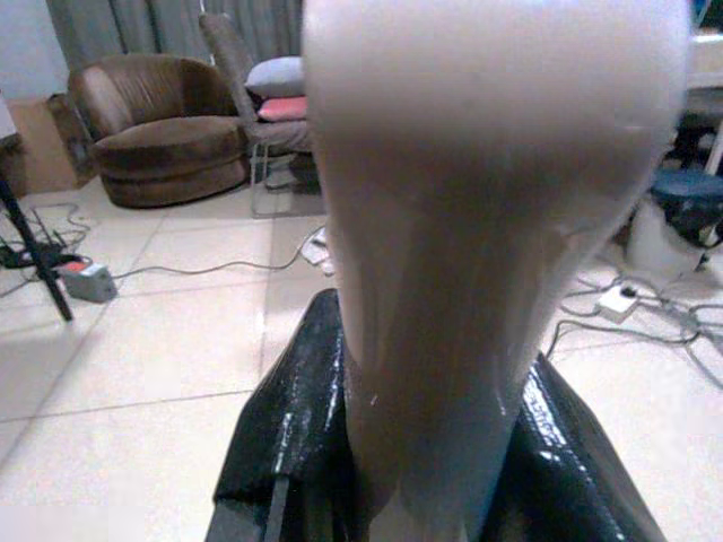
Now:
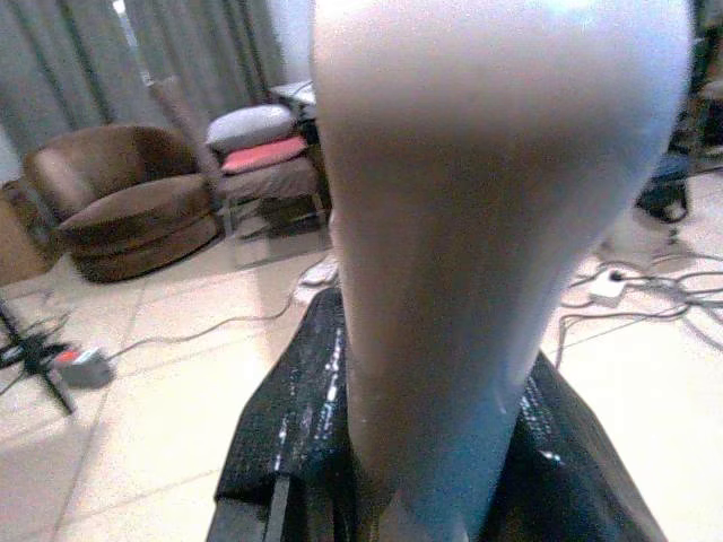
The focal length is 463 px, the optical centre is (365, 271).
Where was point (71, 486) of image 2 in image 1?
[55, 386]
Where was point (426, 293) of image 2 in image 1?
moved
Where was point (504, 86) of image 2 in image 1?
moved
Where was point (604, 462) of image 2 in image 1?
on the gripper
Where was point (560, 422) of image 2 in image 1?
on the gripper
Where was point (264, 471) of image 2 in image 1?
on the gripper
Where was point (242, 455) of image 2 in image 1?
on the gripper
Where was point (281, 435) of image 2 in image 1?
on the gripper
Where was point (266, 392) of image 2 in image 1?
on the gripper
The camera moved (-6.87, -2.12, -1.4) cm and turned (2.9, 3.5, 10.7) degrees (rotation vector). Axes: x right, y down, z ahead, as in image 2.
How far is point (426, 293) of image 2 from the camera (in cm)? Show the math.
In image 1: it moved, so can't triangulate
Estimated depth ~ 5.2 cm
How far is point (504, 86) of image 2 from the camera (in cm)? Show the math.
In image 1: it moved, so can't triangulate
Estimated depth ~ 4.6 cm
